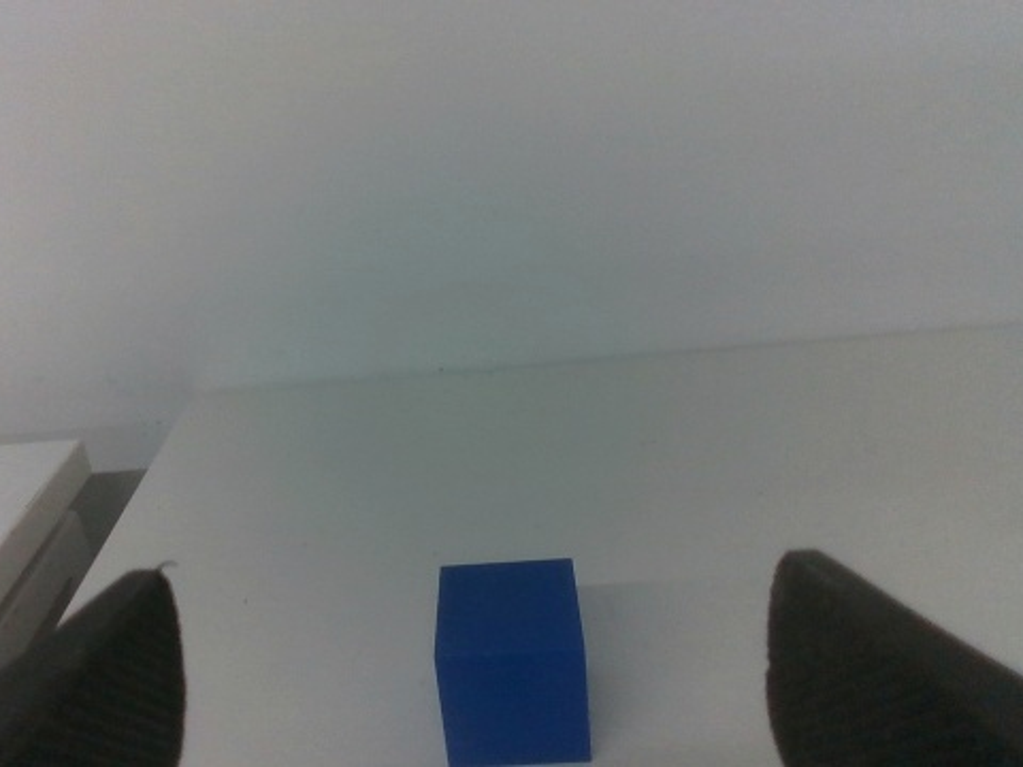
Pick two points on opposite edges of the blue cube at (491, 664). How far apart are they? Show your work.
Physical span ≈ 4.7 cm
Edge pixels: (435, 668), (582, 659)
Apparent span = √((582 − 435)² + (668 − 659)²) = 147 px
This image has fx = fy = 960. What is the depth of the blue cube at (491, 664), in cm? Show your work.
Distance from the camera = focal length × physical span / apparent span = 960 × 4.7 / 147 = 30.7 cm
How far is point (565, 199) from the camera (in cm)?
58.0
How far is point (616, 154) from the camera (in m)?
0.568
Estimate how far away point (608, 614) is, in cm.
40.4
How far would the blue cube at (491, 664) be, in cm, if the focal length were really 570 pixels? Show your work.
Distance from the camera = focal length × physical span / apparent span = 570 × 4.7 / 147 = 18.2 cm
